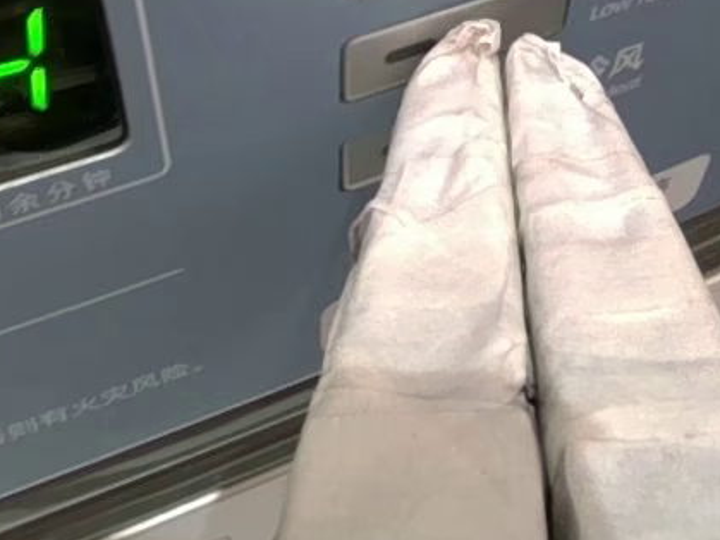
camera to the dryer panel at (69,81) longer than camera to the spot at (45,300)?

No.

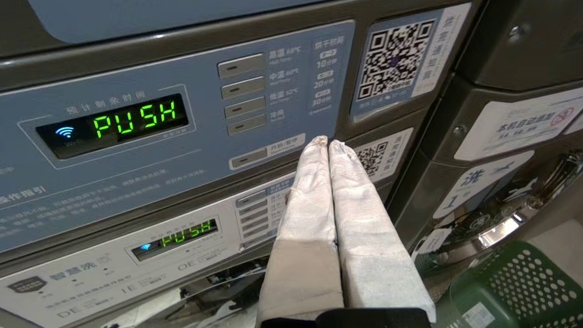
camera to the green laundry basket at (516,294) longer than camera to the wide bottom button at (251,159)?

Yes.

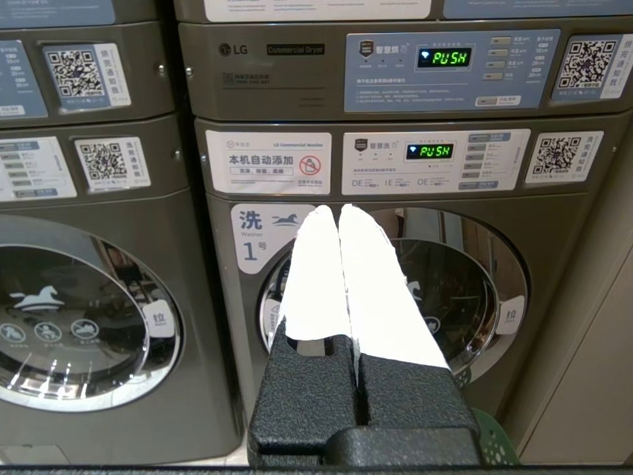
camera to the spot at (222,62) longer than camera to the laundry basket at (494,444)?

No.

